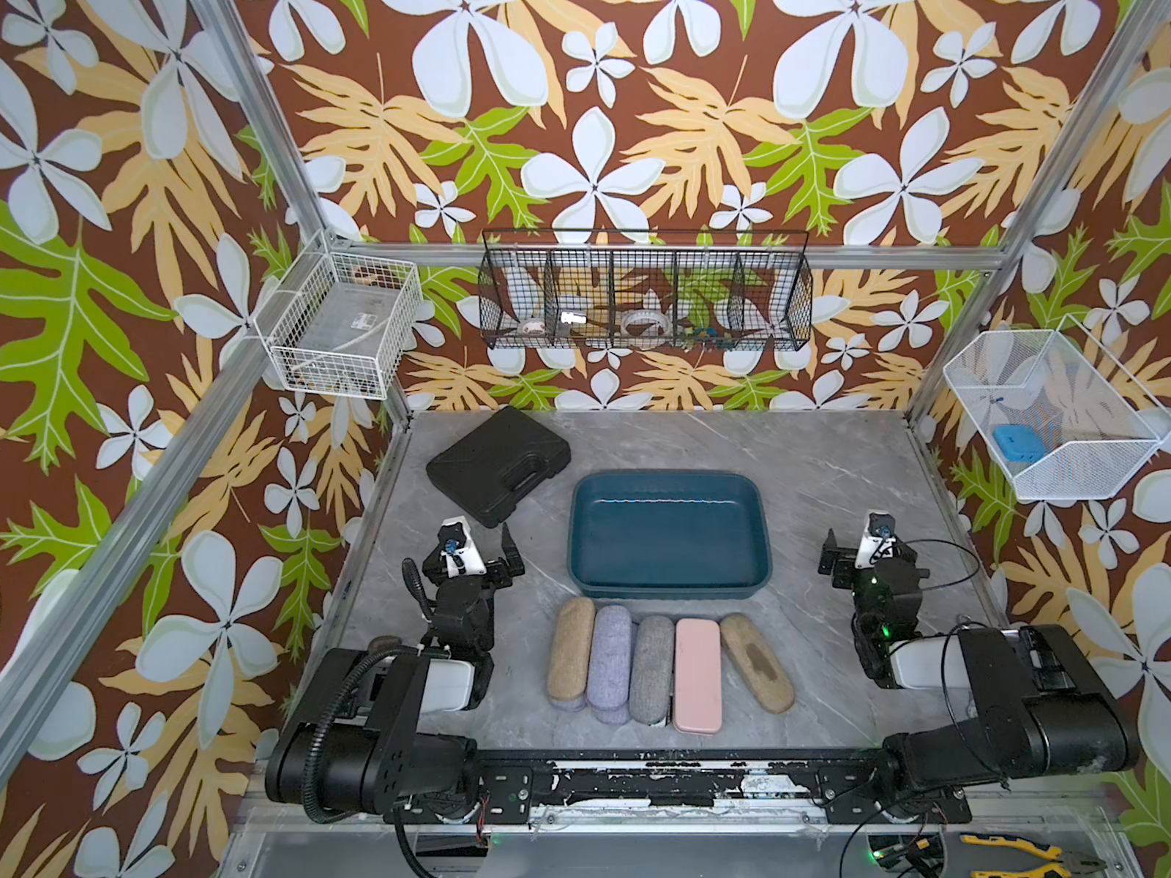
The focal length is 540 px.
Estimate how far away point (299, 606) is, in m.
0.89
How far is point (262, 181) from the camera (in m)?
0.81
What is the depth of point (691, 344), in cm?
95.8
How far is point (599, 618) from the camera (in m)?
0.86
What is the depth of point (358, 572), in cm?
100.8
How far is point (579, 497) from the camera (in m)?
1.01
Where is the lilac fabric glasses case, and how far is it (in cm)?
(608, 674), 79.8 cm
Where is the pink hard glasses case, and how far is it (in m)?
(698, 640), 0.835 m
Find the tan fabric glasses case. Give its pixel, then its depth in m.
(573, 634), 0.838 m
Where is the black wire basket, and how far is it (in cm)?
(551, 288), 97.8 cm
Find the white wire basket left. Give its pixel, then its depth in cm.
(337, 323), 86.6 cm
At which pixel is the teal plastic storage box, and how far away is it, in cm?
(707, 539), 102.3 cm
